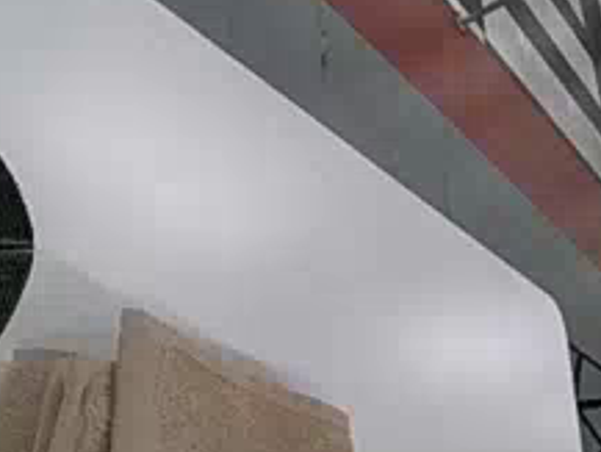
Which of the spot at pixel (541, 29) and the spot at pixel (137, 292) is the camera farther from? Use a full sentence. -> Comparing the spot at pixel (541, 29) with the spot at pixel (137, 292), the object at greater depth is the spot at pixel (541, 29).
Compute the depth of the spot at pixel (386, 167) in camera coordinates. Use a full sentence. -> Looking through the camera, the spot at pixel (386, 167) is about 7.4 feet away.
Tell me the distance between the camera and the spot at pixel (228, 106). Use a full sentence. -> Measured from the camera, the spot at pixel (228, 106) is 1.3 feet away.
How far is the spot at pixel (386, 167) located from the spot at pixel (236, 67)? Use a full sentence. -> The 3D distance between the spot at pixel (386, 167) and the spot at pixel (236, 67) comes to 6.1 feet.
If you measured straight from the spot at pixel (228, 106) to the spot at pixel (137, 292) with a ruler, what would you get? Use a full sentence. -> The distance separating the spot at pixel (228, 106) and the spot at pixel (137, 292) is roughly 0.5 feet.
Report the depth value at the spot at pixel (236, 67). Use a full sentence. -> The depth of the spot at pixel (236, 67) is 1.3 feet.
